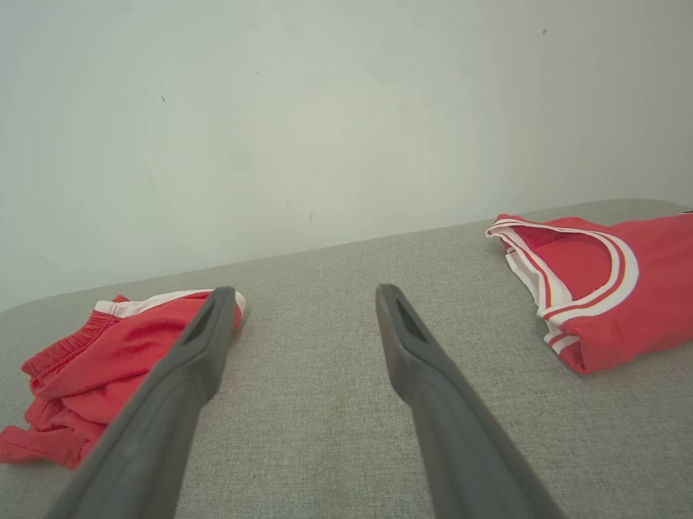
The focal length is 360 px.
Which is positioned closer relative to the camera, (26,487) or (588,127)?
(26,487)

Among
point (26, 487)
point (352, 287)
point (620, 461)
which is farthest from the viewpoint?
point (352, 287)

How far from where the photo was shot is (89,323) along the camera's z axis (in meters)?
0.301

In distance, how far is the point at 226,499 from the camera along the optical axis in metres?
0.188

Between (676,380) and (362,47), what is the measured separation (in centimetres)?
53.4

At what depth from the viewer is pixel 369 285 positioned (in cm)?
35.9

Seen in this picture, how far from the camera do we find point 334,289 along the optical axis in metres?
0.365

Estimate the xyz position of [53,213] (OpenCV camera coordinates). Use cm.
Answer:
(-58.8, -9.5, 66.9)

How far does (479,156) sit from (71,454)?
2.046ft

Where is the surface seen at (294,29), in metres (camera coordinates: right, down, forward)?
(-0.077, -0.337, 0.536)

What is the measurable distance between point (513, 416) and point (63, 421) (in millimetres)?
299

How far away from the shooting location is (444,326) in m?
0.283

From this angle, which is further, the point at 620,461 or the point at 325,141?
the point at 325,141

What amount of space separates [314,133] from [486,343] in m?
0.451

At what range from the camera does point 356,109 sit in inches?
22.61

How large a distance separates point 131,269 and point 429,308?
0.657 m

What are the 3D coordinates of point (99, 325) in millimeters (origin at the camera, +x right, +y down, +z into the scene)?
(-221, 59, 296)

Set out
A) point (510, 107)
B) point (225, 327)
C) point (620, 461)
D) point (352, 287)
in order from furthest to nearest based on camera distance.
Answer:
point (510, 107) → point (352, 287) → point (620, 461) → point (225, 327)

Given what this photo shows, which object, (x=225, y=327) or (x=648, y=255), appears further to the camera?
(x=648, y=255)

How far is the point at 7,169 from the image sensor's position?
64.0 cm

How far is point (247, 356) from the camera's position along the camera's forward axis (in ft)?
0.944

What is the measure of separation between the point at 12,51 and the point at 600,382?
2.973 feet

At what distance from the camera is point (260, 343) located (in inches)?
11.86
